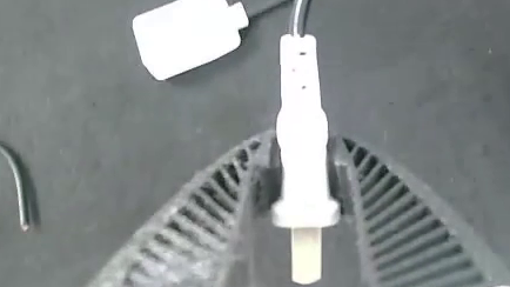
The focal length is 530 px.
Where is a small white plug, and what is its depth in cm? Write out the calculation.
Location: (192, 31)
Edge pixels: (140, 51), (245, 11)
Size in the image = √((245 − 140)² + (51 − 11)²) = 112 px
Physical size ≈ 5.6 cm
Distance from the camera = focal length × physical size ÷ size in the image = 530 × 5.6 ÷ 112 = 26.5 cm
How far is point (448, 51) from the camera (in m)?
0.26
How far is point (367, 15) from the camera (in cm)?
27.2
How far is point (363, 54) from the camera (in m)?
0.27
